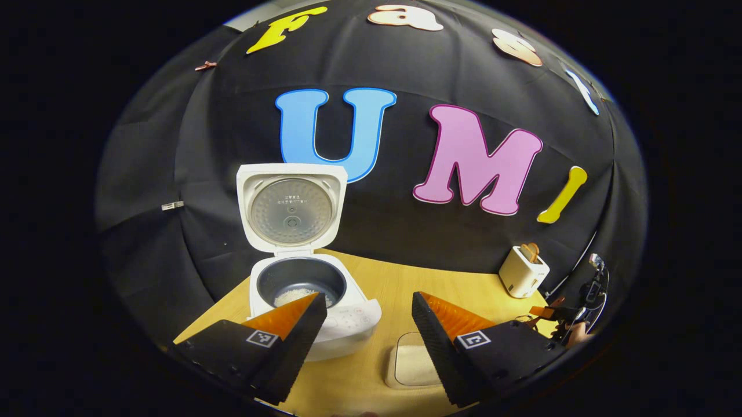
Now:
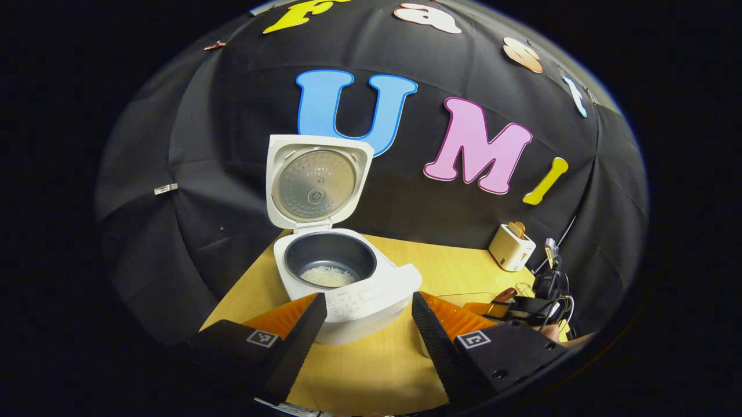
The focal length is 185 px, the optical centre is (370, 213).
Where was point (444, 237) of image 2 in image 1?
[445, 262]
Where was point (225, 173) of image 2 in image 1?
[225, 193]
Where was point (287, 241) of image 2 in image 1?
[263, 265]
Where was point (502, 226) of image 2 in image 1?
[514, 248]
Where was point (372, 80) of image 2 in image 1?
[347, 95]
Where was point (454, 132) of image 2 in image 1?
[445, 147]
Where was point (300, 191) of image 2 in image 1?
[275, 218]
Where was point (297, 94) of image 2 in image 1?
[277, 117]
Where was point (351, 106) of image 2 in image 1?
[329, 126]
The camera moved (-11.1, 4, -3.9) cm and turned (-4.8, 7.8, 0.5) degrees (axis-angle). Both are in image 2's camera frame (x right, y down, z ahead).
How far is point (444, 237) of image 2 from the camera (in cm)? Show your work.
In image 1: (445, 262)
Lens distortion: too large to triangulate
Estimated depth ≈ 71.5 cm
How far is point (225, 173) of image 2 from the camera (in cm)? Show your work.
In image 1: (225, 193)
Lens distortion: too large to triangulate
Estimated depth ≈ 51.8 cm
